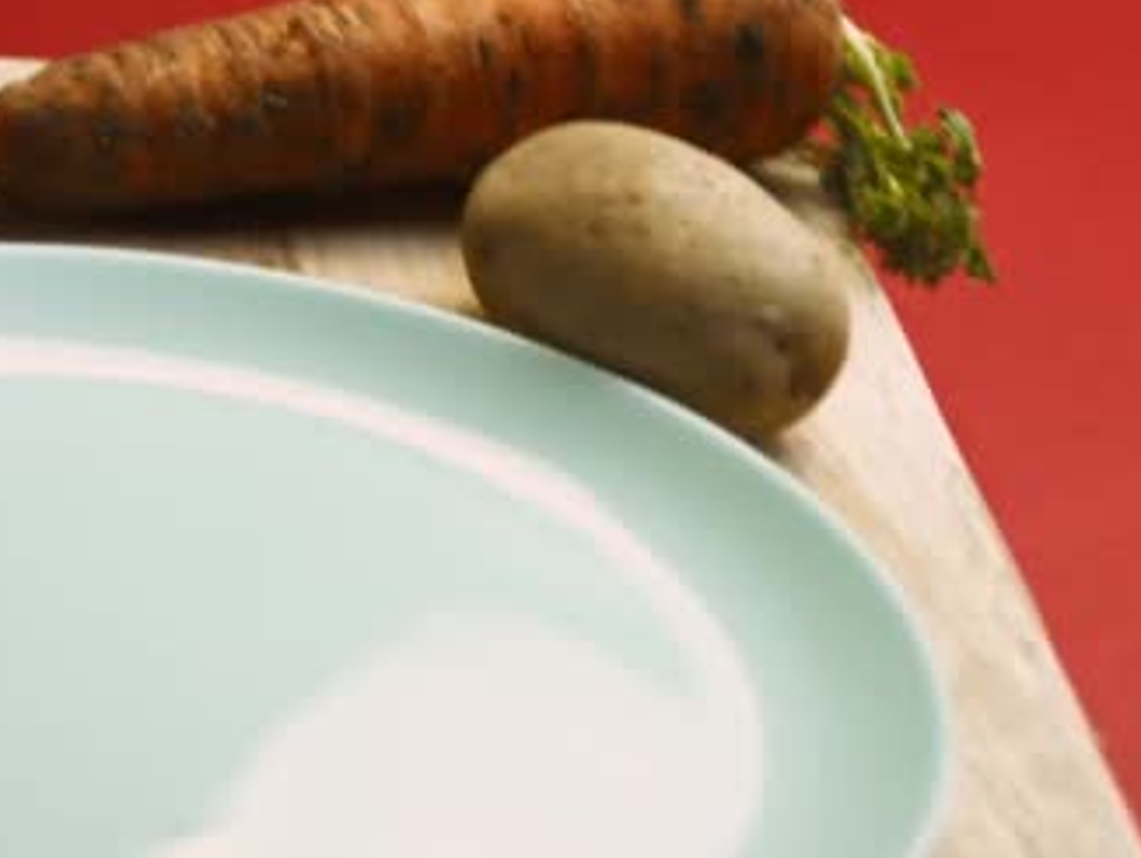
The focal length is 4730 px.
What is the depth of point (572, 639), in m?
0.758
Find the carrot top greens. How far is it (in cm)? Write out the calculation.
Position in the image: (901, 166)
Opposite edges: (841, 22), (950, 271)
Apparent span = √((950 - 841)² + (271 - 22)²) = 272 px
Real span ≈ 5.3 cm
Distance = focal length × real span / apparent span = 4730 × 5.3 / 272 = 92.2 cm
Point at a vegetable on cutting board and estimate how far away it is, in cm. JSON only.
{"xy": [498, 82], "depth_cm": 91.0}
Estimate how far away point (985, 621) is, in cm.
79.2
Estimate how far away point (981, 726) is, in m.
0.763
